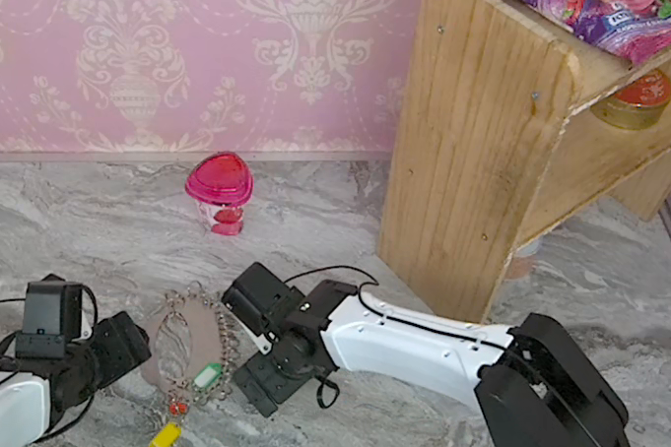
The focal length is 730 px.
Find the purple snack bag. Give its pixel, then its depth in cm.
(598, 2), 73.1 cm
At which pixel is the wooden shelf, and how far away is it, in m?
(505, 134), 0.754 m
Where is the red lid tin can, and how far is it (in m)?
(638, 105), 0.949 m
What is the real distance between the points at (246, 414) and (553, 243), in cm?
54.1
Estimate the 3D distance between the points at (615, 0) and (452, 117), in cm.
19.4
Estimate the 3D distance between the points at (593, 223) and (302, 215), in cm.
45.6
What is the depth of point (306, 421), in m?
0.936
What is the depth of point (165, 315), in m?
1.033
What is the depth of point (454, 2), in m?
0.731
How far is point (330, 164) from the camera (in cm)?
123.0
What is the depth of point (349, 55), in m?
1.119
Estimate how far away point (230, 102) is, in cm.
118.6
